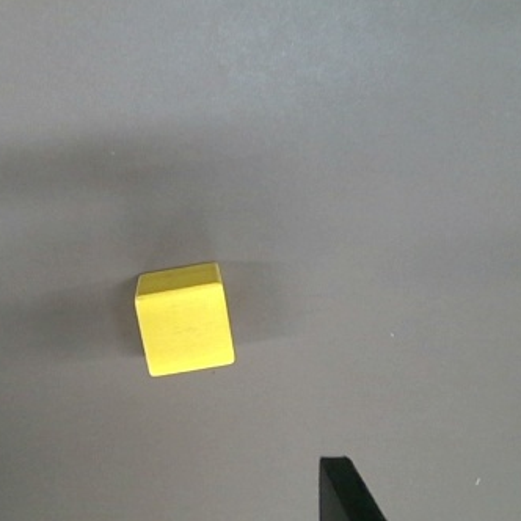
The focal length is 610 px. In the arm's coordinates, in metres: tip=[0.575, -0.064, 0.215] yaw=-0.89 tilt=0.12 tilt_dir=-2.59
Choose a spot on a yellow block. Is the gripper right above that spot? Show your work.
Yellow block: at (182, 316)
Spot straight below the gripper: (165, 262)
Offset right in the image ≈ 0.011 m
Offset up in the image ≈ -0.019 m
Image right, in the arm's axes = (cos(yaw), sin(yaw)) = (cos(-0.89), sin(-0.89)) = (0.629, -0.777)
Image up, in the arm's axes = (-sin(yaw), cos(yaw)) = (0.777, 0.629)
Move = offset right * image right + offset up * image up = 0.011 * (0.629, -0.777) + (-0.019) * (0.777, 0.629) = (-0.008, -0.020) m
New position = tip + move = (0.575, -0.064) + (-0.008, -0.020) = (0.567, -0.084) m
Distance to move = sqrt((-0.008)^2 + (-0.020)^2) = 0.022 m
Lined up (within 0.02 m)? 0.022 >= 0.02, so no
